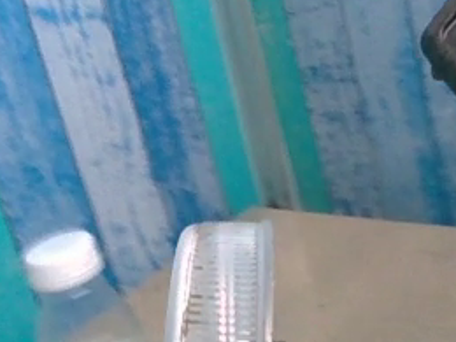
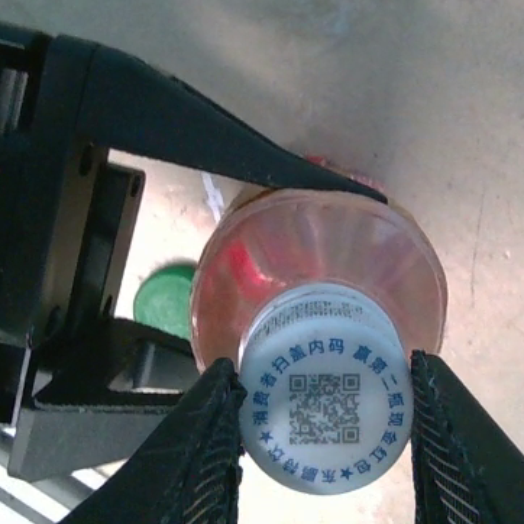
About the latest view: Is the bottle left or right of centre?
right
